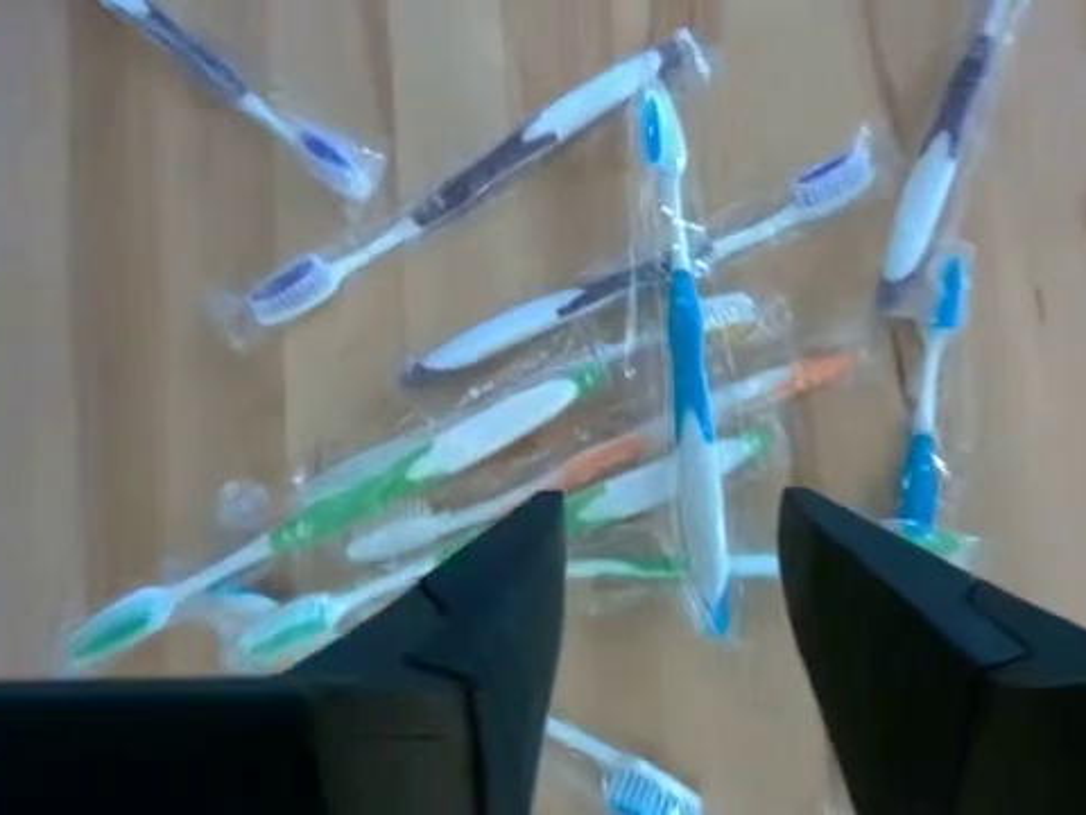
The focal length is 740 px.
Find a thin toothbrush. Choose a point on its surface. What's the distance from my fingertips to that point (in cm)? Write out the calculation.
Where the fingertips would meet: pixel (689, 527), depth ≈ 10.9 cm
Thin toothbrush: pixel (494, 429), depth ≈ 24.4 cm
Forward = object depth - fingertip depth = 24.4 - 10.9 = 13.5 cm
Right of the fingertips ≈ -5.1 cm
Down from the fingertips ≈ -0.9 cm
Total distance = √(forward² + right² + down²) = √(13.5² + (-5.1)² + (-0.9)²) = 14.5 cm
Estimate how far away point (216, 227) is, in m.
0.271
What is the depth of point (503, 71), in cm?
28.0
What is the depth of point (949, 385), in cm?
26.2
